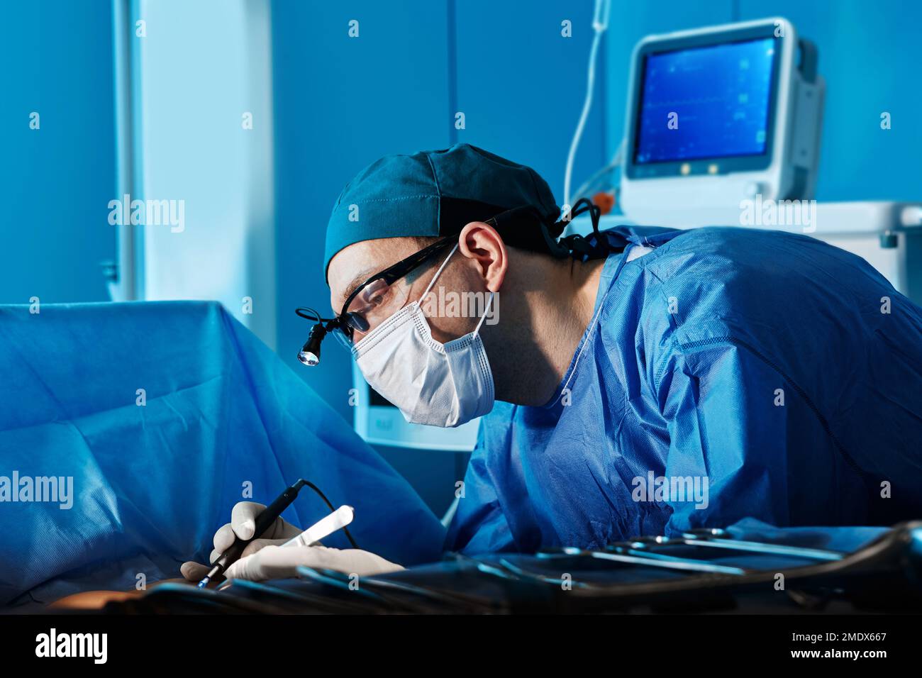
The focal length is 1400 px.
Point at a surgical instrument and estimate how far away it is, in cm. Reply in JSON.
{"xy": [257, 532], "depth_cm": 117.3}
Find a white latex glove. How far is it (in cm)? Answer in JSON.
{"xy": [310, 558], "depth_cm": 104.7}
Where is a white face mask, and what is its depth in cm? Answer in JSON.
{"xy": [428, 367], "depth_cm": 126.3}
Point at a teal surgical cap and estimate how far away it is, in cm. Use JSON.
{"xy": [432, 196], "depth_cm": 124.2}
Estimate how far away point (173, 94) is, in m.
1.62
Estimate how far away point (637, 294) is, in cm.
122.5
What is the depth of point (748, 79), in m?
1.90
